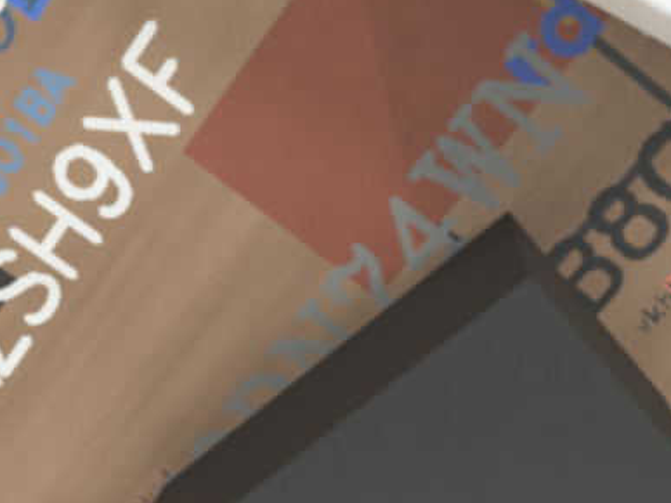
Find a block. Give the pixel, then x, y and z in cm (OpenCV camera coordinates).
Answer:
(448, 446), at (1.5, 2.5, 11.7)

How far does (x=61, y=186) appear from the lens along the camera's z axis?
15.3 cm

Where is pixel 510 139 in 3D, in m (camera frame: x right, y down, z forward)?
(0.028, -0.018, 0.143)

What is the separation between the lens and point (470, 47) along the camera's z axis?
14.0cm

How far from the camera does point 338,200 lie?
0.488 ft

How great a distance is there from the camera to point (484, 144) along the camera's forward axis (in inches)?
5.66

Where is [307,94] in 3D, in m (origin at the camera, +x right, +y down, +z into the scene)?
(-0.004, -0.025, 0.145)

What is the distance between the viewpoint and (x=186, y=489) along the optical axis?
15.0 cm

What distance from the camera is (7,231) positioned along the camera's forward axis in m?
0.157

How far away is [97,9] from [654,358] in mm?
106

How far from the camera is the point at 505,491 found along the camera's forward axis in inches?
4.64

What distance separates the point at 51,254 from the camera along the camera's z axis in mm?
157
